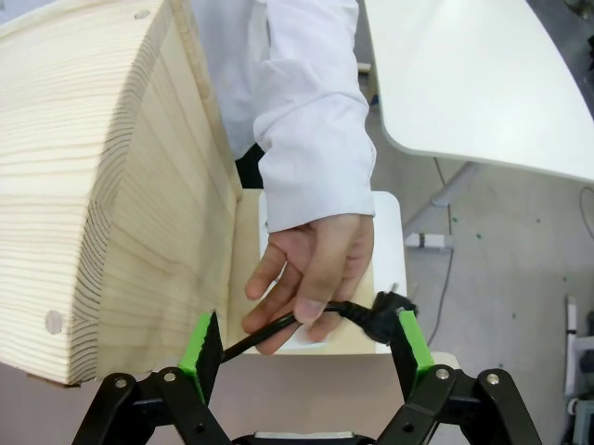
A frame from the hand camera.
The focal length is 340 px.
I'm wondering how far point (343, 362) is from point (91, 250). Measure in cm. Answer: Around 36.4 cm, point to point.
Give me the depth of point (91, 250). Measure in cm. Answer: Depth: 10.1 cm.
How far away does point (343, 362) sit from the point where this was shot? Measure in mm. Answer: The depth is 401 mm.
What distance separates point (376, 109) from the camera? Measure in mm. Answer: Depth: 1591 mm.
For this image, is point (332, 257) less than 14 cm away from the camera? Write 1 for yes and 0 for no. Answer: 0
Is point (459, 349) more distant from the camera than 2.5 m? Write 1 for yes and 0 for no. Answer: 0
